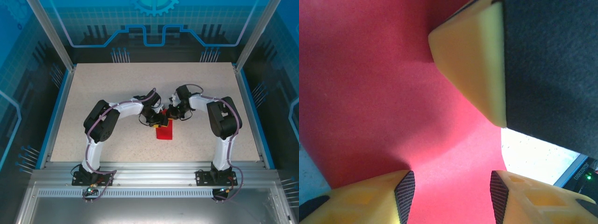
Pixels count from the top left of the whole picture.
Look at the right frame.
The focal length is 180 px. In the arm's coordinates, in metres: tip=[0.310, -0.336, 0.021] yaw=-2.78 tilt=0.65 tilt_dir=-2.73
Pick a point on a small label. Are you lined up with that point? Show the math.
Small label: at (577, 175)
Going straight down, the gripper lands at: (437, 165)
Gap right in the picture ≈ 0.294 m
Gap up in the picture ≈ -0.178 m
Picture right, in the arm's axes = (cos(yaw), sin(yaw)) = (cos(-2.78), sin(-2.78)) = (-0.935, -0.354)
Picture up, in the arm's axes = (-sin(yaw), cos(yaw)) = (0.354, -0.935)
Move = gap right × picture right + gap up × picture up = 0.294 × (-0.935, -0.354) + (-0.178) × (0.354, -0.935) = (-0.338, 0.062) m
Goal = tip + move = (0.310, -0.336) + (-0.338, 0.062) = (-0.028, -0.274) m
Length of the move = √((-0.338)² + 0.062²) = 0.344 m
Lined up (within 0.02 m)? 0.344 ≥ 0.02, so no
